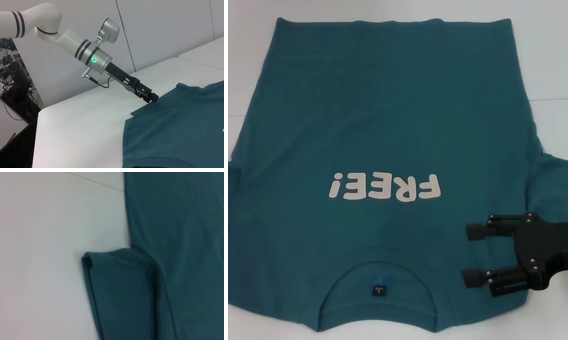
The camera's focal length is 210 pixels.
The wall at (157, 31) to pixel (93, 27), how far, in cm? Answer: 28.6 centimetres
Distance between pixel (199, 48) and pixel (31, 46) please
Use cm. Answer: 68.9 centimetres
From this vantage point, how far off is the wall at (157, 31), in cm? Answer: 92.7 centimetres
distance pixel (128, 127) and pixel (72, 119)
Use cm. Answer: 22.9 centimetres
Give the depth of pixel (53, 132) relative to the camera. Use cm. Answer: 63.0 centimetres
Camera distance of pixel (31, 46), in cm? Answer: 78.8 centimetres
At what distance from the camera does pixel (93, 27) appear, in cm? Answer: 83.7 centimetres
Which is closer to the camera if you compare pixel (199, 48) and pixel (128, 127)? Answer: Pixel (128, 127)
